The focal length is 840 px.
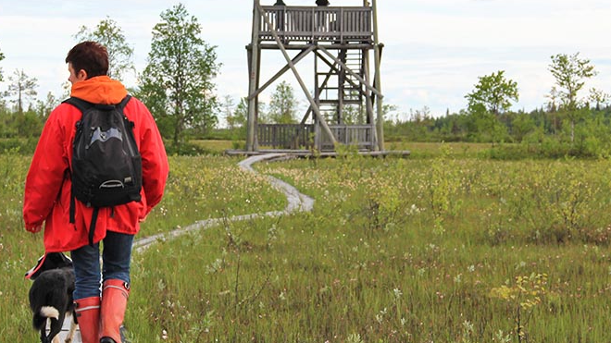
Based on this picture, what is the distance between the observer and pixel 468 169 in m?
27.8

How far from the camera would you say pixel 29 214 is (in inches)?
229

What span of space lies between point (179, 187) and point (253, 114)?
19.8m

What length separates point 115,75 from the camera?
2050 inches

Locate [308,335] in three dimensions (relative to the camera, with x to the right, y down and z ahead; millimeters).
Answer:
(26, 1327, 6765)

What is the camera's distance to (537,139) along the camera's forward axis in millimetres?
44371

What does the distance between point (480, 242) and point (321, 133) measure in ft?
89.0

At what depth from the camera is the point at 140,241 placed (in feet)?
40.6

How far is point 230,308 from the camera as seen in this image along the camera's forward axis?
7.60 meters

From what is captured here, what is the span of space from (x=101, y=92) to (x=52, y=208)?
908mm

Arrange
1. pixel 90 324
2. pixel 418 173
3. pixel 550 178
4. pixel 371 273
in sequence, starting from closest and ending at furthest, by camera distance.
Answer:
pixel 90 324 → pixel 371 273 → pixel 550 178 → pixel 418 173

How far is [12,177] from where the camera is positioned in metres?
22.0

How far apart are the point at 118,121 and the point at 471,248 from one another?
6857 millimetres

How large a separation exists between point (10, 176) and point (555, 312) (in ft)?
59.5

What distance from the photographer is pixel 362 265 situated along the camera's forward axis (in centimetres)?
982

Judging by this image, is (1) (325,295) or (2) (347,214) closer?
(1) (325,295)

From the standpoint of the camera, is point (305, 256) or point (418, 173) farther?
point (418, 173)

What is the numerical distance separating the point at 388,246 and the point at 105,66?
6.26 m

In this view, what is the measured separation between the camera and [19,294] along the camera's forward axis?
26.9 ft

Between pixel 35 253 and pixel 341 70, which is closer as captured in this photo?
pixel 35 253

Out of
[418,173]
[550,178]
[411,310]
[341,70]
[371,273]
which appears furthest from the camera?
[341,70]

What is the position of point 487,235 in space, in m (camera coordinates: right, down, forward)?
(2.74, 0.96, 12.63)

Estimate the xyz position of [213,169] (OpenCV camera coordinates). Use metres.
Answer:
(-2.81, -0.06, 25.53)
